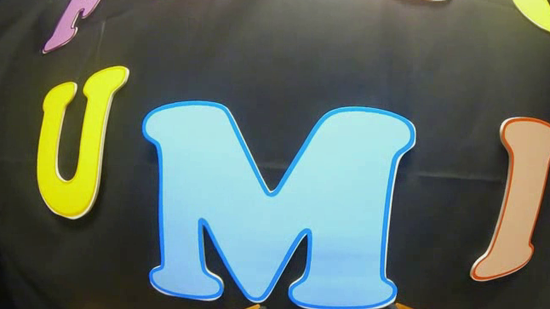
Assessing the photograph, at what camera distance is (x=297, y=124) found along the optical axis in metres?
0.33

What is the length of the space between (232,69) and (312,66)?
0.11 meters

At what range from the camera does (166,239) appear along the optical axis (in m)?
0.34

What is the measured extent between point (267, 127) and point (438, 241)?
275mm

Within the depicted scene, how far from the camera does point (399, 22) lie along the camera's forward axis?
325 millimetres

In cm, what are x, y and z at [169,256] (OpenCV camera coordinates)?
(-15.3, 15.2, 33.6)

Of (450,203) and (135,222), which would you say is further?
(135,222)

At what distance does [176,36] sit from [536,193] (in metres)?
0.63

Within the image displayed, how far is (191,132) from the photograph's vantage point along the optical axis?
0.34 meters

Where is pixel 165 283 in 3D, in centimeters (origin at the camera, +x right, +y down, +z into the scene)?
(-17.2, 20.3, 33.9)

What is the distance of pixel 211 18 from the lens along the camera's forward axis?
38.0 centimetres

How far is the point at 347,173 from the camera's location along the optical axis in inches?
11.82

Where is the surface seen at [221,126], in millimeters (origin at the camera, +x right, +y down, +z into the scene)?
(-66, -40, 331)

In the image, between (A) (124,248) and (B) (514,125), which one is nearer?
(B) (514,125)

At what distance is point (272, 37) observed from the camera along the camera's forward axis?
0.35 meters

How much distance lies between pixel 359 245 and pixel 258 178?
150 mm

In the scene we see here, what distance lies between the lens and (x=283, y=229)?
0.31 metres

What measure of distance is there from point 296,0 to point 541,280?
0.68 m

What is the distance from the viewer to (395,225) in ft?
0.97

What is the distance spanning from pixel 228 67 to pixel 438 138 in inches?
11.61
